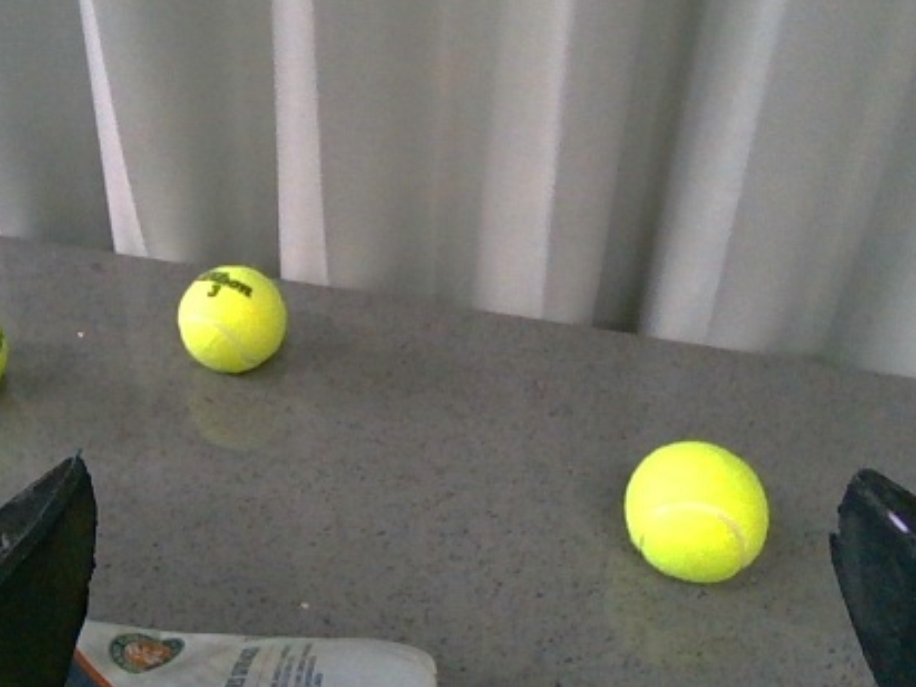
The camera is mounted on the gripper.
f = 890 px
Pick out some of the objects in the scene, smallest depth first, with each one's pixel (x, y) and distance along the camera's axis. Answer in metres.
- yellow tennis ball: [696, 511]; 0.419 m
- yellow tennis ball: [232, 320]; 0.563 m

